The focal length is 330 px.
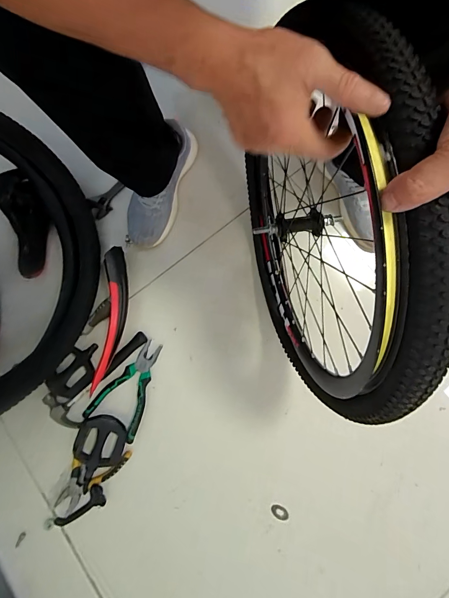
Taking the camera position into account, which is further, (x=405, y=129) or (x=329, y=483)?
(x=329, y=483)

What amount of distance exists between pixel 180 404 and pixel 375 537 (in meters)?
0.44

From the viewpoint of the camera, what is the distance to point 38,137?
626mm

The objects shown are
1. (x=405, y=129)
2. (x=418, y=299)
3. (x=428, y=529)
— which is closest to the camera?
(x=405, y=129)

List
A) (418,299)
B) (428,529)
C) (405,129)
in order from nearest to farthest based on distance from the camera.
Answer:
(405,129) < (418,299) < (428,529)

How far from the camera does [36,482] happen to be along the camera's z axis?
0.73 metres

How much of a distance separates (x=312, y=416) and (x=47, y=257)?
0.66 meters

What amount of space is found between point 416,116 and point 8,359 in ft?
2.70

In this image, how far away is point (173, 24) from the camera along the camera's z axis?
0.678 ft

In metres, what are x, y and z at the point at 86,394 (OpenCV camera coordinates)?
(-0.277, 0.181, 0.741)

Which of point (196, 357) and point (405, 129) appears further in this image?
point (196, 357)

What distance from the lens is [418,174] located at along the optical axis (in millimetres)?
206

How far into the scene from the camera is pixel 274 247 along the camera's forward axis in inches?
26.48

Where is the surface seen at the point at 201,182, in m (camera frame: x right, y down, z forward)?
(-0.053, -0.283, 0.739)

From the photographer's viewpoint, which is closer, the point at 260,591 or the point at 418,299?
the point at 418,299

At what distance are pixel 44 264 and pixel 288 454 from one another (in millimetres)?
654

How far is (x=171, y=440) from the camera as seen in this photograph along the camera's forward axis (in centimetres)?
72.8

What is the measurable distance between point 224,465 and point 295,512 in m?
0.16

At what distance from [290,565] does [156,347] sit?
474mm

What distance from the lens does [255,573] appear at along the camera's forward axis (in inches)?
27.89

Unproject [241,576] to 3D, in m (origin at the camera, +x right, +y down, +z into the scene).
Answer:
(0.037, 0.491, 0.708)

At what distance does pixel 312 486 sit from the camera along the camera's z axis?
0.71 metres

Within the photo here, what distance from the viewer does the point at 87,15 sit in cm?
21.2
